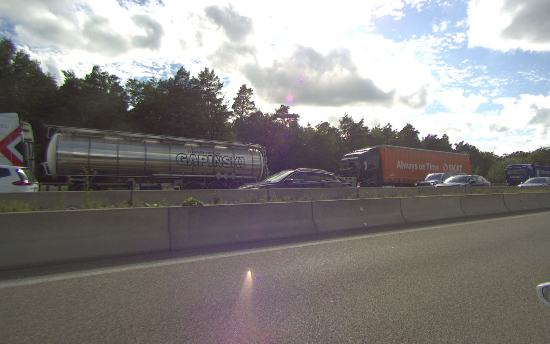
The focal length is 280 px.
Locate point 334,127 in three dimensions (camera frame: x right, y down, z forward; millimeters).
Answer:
(15668, -12232, 76811)

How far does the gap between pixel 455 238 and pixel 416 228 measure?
46.9 inches

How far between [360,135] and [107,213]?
237 feet

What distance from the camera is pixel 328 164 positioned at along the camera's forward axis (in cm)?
6252

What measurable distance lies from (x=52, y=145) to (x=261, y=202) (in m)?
12.0

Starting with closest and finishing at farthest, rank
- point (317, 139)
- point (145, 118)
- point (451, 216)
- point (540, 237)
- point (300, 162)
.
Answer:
point (540, 237), point (451, 216), point (145, 118), point (300, 162), point (317, 139)

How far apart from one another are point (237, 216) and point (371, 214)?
420cm

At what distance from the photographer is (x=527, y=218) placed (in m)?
10.1

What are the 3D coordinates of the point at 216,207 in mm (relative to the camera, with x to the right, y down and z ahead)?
(-1281, 680, 6004)

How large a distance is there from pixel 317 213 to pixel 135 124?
45293 millimetres

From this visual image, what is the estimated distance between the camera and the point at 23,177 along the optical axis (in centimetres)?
938

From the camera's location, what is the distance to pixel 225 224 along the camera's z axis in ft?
20.0

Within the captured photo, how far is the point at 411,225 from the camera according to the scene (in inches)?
325

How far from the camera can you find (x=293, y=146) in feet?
190

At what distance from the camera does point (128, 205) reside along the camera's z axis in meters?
5.64

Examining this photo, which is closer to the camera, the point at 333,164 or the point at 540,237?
the point at 540,237

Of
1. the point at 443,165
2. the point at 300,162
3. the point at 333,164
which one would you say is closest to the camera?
the point at 443,165

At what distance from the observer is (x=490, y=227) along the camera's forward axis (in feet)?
26.8

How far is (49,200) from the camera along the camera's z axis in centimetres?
558

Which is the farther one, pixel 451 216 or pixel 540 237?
pixel 451 216

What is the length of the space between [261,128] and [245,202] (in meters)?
48.2

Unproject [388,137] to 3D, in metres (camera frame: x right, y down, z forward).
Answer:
(30.99, -9.75, 78.39)
